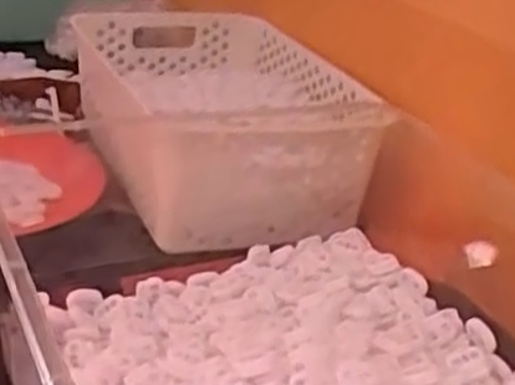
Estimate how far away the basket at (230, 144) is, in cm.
79.7
